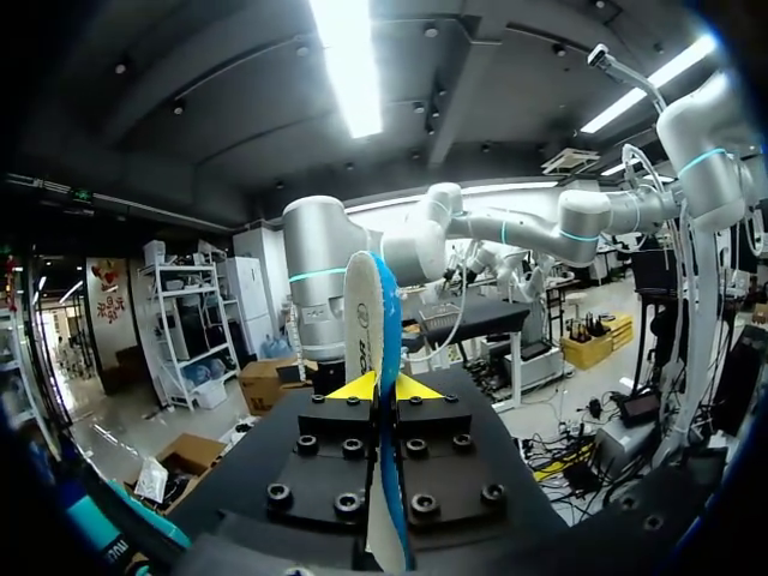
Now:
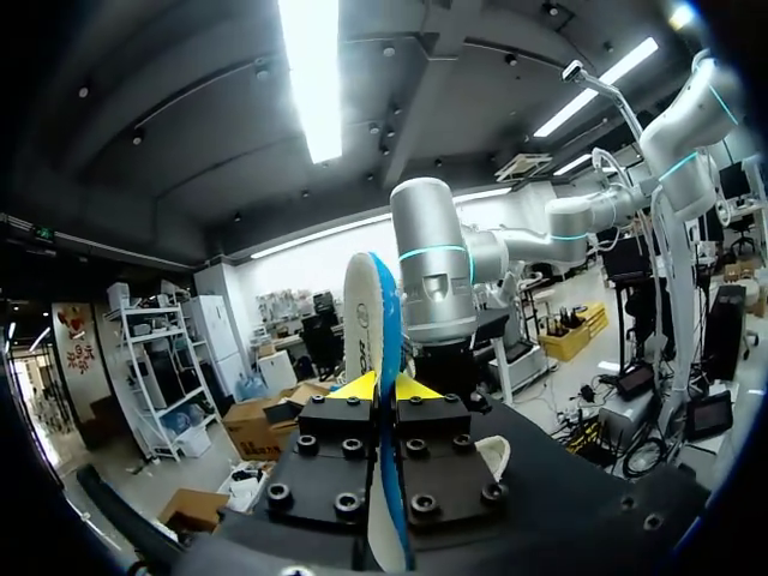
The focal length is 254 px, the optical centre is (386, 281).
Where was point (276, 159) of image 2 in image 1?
[320, 131]
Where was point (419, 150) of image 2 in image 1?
[464, 134]
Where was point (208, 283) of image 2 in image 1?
[246, 246]
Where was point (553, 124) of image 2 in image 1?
[601, 121]
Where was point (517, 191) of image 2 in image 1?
[564, 186]
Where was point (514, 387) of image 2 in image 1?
[524, 386]
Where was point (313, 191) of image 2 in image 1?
[357, 165]
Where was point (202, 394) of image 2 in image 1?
[226, 350]
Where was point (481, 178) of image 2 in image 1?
[528, 168]
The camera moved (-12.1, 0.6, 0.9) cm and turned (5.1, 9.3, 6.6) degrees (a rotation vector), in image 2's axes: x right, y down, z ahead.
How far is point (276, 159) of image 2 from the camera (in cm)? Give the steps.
Same point in image 1: (320, 131)
Lens distortion: too large to triangulate
Estimated depth ≈ 312.6 cm
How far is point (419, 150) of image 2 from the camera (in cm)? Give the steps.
Same point in image 1: (464, 134)
Lens distortion: too large to triangulate
Estimated depth ≈ 422.3 cm
